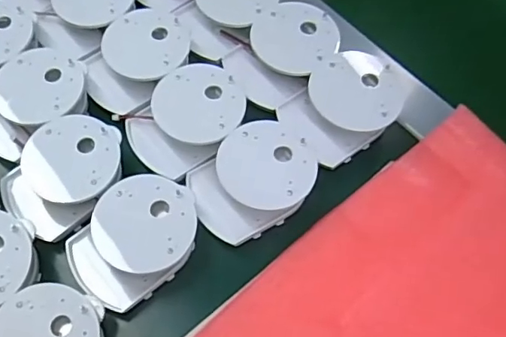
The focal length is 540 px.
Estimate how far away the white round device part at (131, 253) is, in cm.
33.7
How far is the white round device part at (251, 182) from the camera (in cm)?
35.3
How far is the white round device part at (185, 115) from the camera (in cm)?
37.6
